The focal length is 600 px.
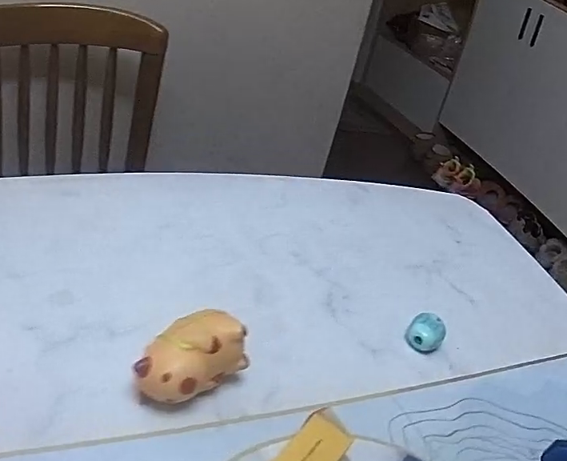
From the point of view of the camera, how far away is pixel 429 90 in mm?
2799

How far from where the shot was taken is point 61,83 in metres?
1.05

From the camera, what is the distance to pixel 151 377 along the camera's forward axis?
34.1cm

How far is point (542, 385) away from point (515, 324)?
76 millimetres

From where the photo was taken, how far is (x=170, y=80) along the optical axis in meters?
1.23

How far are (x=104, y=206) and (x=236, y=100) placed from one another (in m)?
0.86

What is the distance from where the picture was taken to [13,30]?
2.993 ft

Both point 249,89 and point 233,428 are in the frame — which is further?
point 249,89

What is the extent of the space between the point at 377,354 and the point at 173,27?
914 millimetres

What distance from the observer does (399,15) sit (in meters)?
2.95

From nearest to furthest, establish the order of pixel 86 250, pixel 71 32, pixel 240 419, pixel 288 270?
pixel 240 419
pixel 86 250
pixel 288 270
pixel 71 32

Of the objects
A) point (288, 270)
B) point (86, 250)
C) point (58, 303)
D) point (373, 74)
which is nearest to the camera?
point (58, 303)

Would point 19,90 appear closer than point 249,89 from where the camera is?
Yes

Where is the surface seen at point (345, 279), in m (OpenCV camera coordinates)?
(0.056, 0.042, 0.530)

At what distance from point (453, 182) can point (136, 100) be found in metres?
1.76

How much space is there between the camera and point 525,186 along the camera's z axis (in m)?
2.35

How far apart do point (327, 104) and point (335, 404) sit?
1.14 m

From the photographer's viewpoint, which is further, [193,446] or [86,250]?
[86,250]

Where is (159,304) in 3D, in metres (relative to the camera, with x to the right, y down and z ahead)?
(-0.092, 0.055, 0.437)

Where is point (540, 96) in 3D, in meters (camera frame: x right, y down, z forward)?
(1.058, -0.573, 2.233)

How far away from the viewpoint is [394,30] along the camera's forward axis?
117.44 inches

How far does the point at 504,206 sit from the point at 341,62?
1.38m

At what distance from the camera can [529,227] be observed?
2.39 metres
